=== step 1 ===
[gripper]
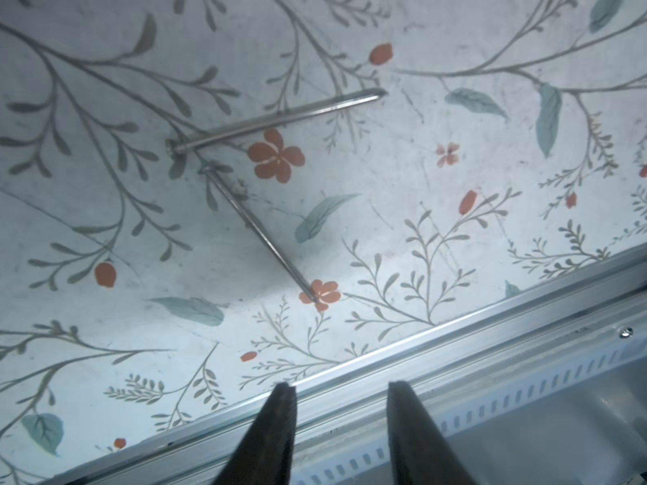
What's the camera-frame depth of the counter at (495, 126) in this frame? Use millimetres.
106

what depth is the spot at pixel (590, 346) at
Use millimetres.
193

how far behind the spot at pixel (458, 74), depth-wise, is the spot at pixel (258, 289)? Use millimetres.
27

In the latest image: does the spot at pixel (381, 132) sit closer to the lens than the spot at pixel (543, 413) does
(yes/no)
yes

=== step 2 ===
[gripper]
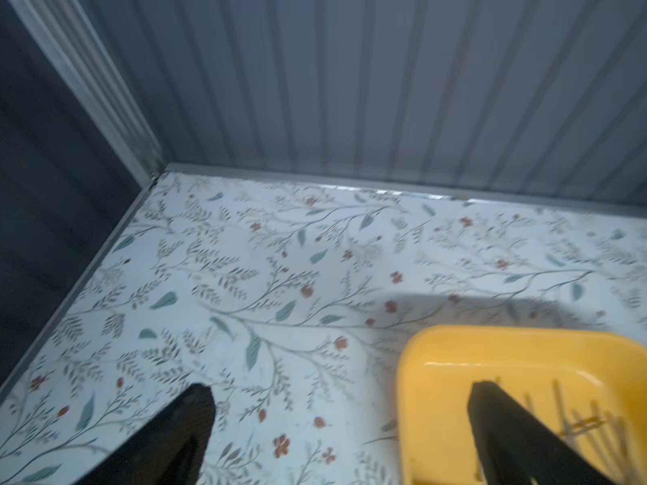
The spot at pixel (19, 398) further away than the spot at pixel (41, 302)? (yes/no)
no

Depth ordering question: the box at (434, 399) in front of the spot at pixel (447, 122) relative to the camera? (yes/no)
yes

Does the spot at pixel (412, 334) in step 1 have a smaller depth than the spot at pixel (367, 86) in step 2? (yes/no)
yes

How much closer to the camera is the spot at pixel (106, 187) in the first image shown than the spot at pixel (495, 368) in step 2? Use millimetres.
184

